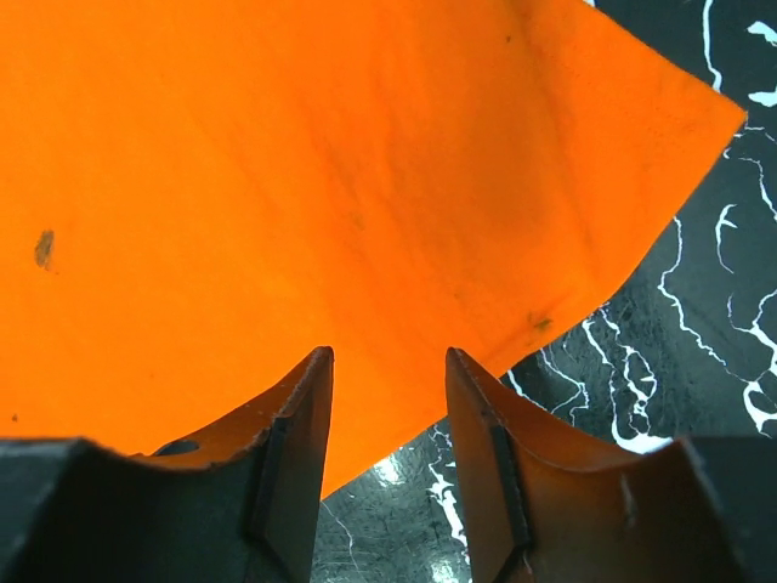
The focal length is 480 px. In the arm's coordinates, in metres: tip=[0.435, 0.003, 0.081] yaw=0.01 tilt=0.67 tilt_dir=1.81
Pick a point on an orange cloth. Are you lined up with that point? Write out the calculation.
Orange cloth: at (247, 182)
Where the gripper would land if lowered straight down: (416, 307)
Gap right in the picture: about -0.074 m
Gap up in the picture: about 0.055 m
Picture right, in the arm's axes = (cos(yaw), sin(yaw)) = (cos(0.01), sin(0.01)) = (1.000, 0.010)
Picture up, in the arm's axes = (-sin(yaw), cos(yaw)) = (-0.010, 1.000)
Move = gap right * picture right + gap up * picture up = -0.074 * (1.000, 0.010) + 0.055 * (-0.010, 1.000) = (-0.075, 0.054) m
New position = tip + move = (0.435, 0.003) + (-0.075, 0.054) = (0.360, 0.057) m
Length of the move = sqrt((-0.075)^2 + 0.054^2) = 0.092 m
Lined up (within 0.02 m)? 0.092 >= 0.02, so no
